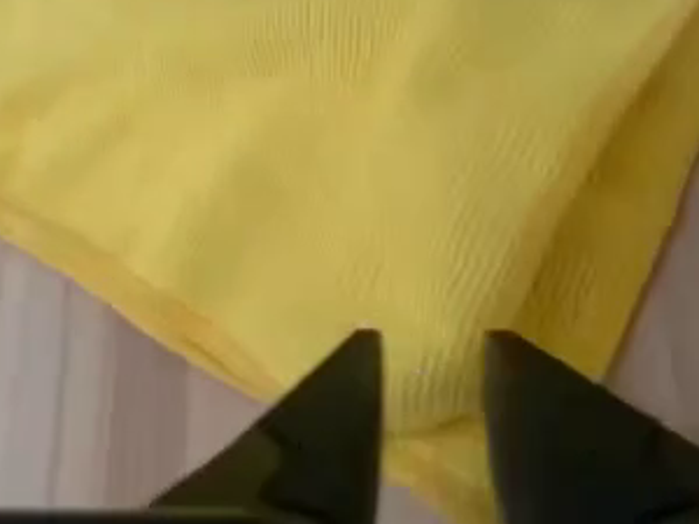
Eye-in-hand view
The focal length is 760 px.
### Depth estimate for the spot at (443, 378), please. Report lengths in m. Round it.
About 0.13 m.

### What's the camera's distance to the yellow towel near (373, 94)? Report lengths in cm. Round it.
Roughly 16 cm.

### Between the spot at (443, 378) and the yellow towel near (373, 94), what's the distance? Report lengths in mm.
Around 67 mm, point to point.

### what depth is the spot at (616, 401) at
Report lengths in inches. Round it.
3 in or so.

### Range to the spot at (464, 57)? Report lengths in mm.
Estimated at 148 mm.

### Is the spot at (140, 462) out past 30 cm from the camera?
Nope.

